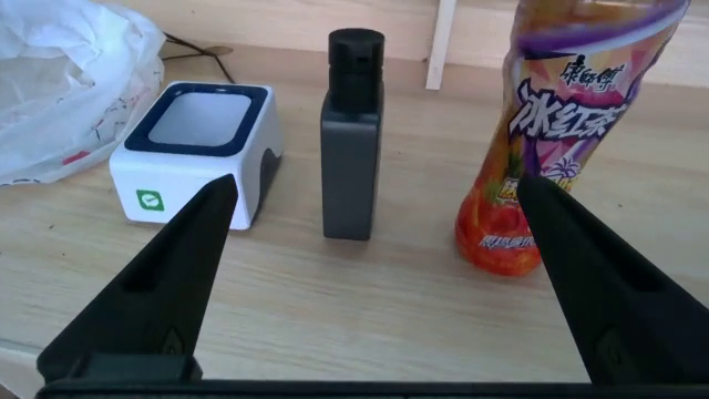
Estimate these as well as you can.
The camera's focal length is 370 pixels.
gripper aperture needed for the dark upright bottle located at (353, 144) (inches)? 1.3 in
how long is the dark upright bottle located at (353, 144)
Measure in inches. 5.3 in
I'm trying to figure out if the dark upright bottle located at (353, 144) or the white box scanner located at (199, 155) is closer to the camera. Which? the dark upright bottle
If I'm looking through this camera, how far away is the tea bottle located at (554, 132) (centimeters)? 17.6 cm
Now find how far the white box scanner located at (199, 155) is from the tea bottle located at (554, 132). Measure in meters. 0.213 m
